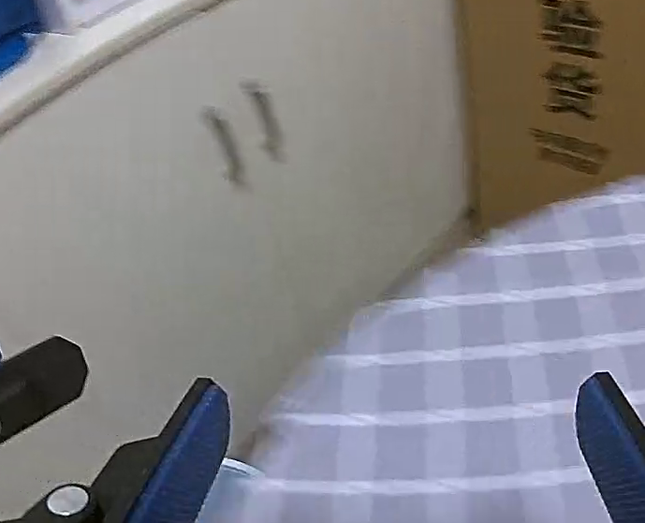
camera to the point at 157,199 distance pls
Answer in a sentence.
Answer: The point at 157,199 lies at roughly 68.7 cm from the camera.
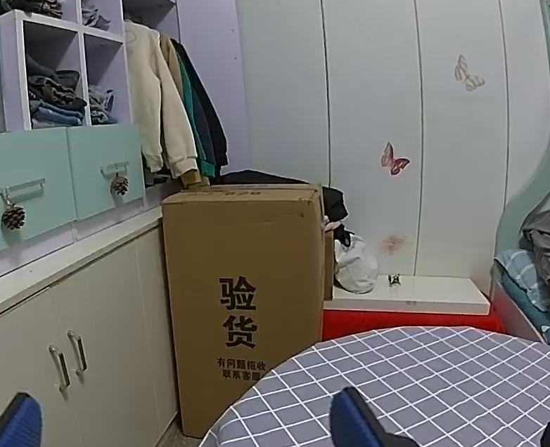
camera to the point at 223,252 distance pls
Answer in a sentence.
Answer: The point at 223,252 lies at roughly 121.5 cm from the camera.
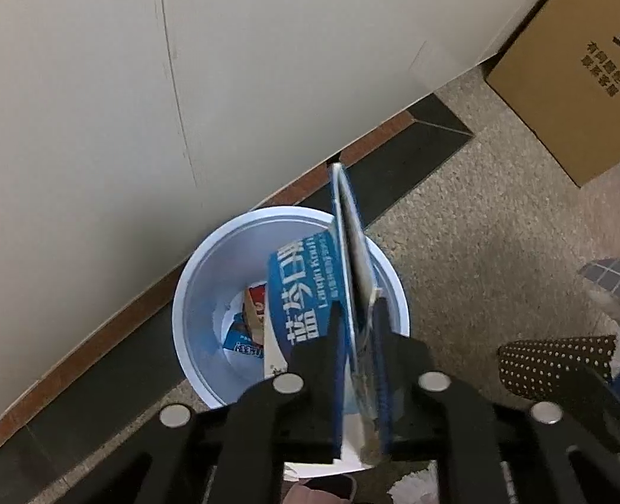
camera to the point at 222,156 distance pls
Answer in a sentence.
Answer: The point at 222,156 lies at roughly 37.6 cm from the camera.
